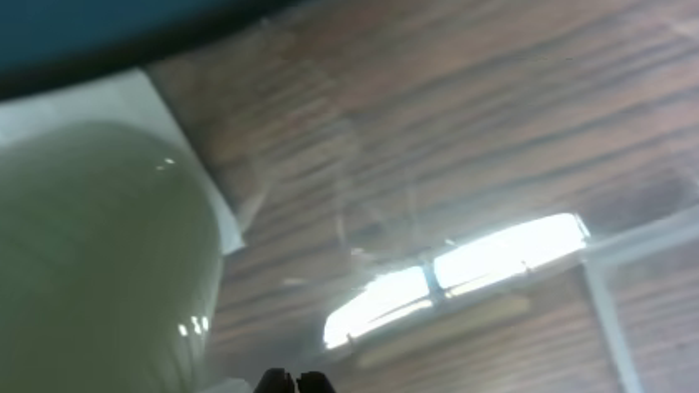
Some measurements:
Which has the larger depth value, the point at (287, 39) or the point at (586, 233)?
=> Of the point at (287, 39) and the point at (586, 233), the one farther from the camera is the point at (586, 233).
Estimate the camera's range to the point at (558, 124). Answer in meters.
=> The point at (558, 124) has a depth from the camera of 0.134 m.
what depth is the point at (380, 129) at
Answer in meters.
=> The camera is separated from the point at (380, 129) by 0.133 m.
